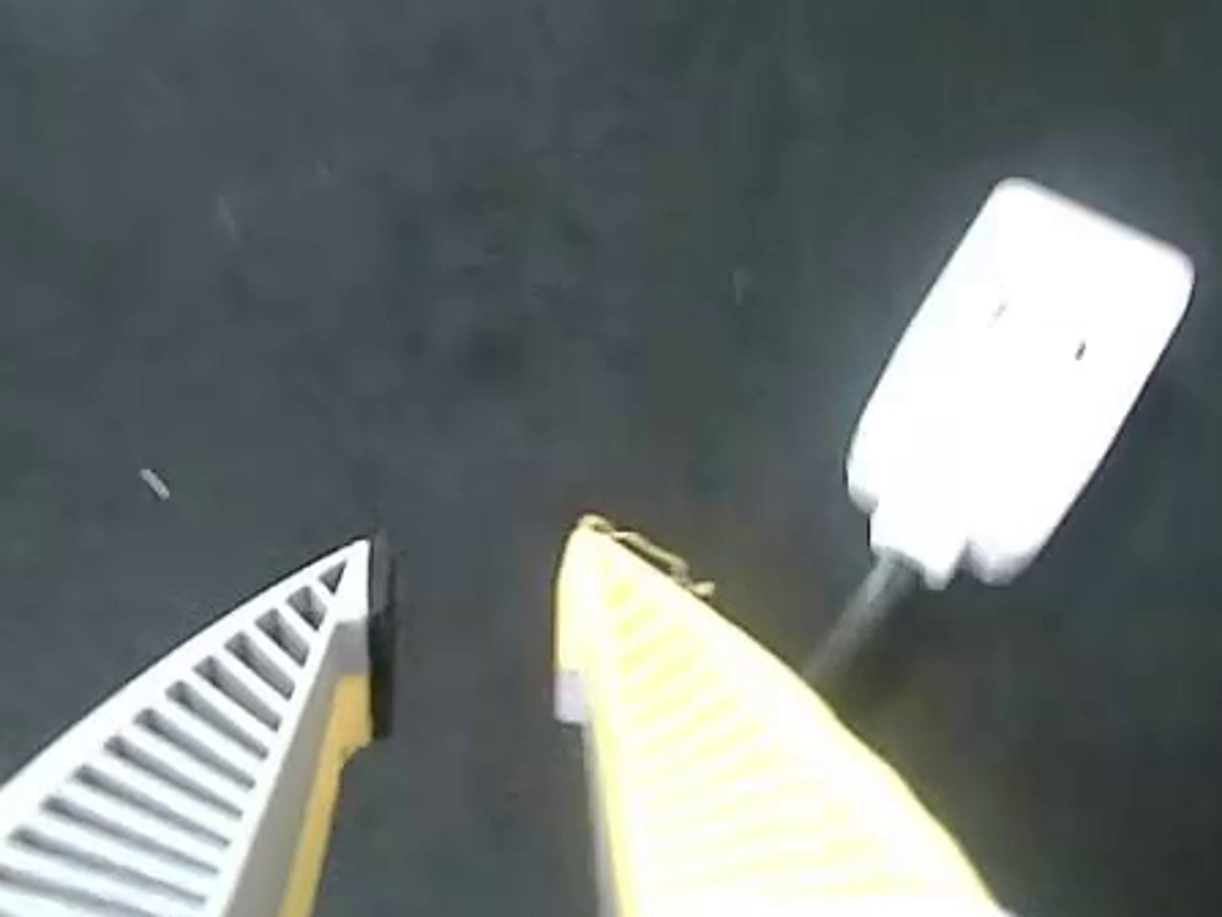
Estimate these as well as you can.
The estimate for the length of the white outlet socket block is 2.4 inches.
